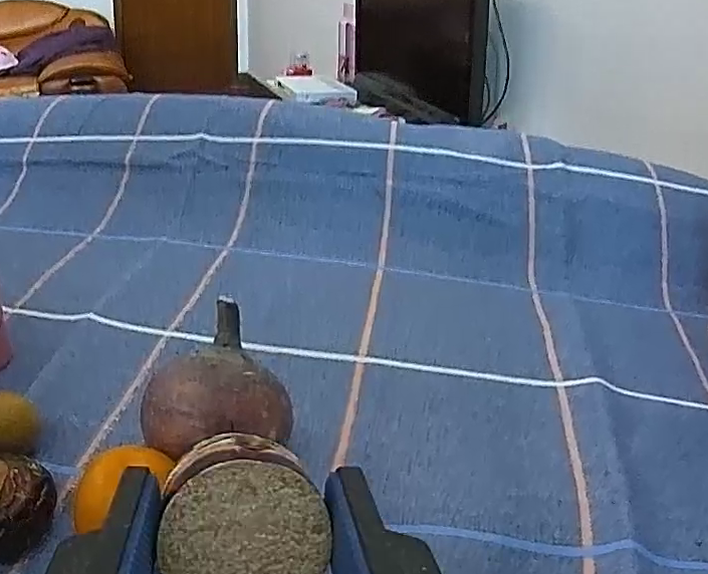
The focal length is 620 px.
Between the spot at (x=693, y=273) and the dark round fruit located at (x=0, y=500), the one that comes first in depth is the dark round fruit located at (x=0, y=500).
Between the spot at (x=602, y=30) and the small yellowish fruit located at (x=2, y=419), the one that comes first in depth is the small yellowish fruit located at (x=2, y=419).
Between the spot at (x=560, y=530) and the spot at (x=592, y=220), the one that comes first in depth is the spot at (x=560, y=530).
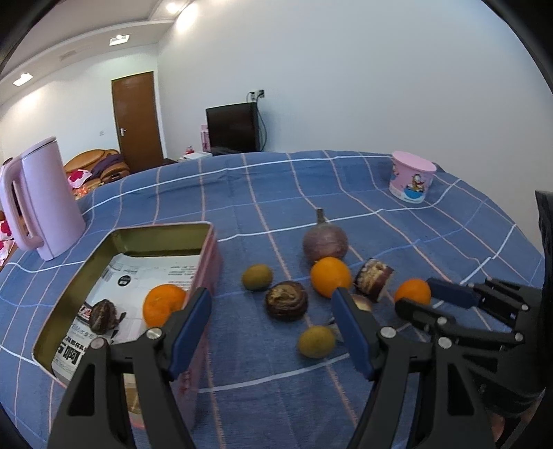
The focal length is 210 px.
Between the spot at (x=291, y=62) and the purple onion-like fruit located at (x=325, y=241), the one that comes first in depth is the purple onion-like fruit located at (x=325, y=241).
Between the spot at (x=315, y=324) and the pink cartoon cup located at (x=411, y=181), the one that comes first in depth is the spot at (x=315, y=324).
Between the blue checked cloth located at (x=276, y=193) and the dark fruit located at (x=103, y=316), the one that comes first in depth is the dark fruit.
